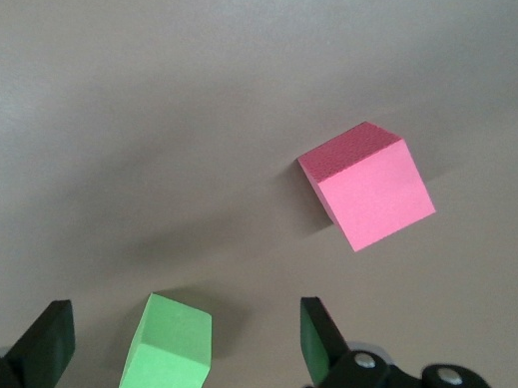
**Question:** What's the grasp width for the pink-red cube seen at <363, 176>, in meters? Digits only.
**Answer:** 0.062

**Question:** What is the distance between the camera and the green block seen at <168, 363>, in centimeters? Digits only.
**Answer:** 28.8

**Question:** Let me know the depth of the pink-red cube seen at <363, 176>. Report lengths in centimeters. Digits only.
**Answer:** 24.6

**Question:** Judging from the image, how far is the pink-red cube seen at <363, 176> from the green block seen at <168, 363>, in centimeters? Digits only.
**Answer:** 19.7

